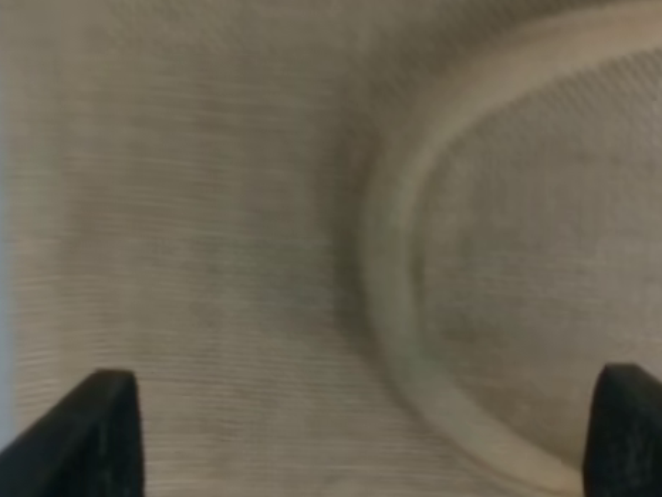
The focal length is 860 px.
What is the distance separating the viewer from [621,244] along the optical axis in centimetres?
17.1

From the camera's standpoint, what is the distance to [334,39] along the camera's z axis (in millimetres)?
164

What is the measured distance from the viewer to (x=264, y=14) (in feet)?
0.530

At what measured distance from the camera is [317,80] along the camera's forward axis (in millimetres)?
165

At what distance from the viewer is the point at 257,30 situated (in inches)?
6.38

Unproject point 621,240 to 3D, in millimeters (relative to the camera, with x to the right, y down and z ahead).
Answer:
(57, -2, 171)

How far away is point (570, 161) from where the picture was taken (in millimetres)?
166

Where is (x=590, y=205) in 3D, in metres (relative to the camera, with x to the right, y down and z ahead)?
(0.051, -0.008, 0.169)

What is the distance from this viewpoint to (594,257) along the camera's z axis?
171mm

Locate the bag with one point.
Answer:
(193, 158)

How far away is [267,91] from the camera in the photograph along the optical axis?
16.5cm

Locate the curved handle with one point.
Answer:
(398, 259)
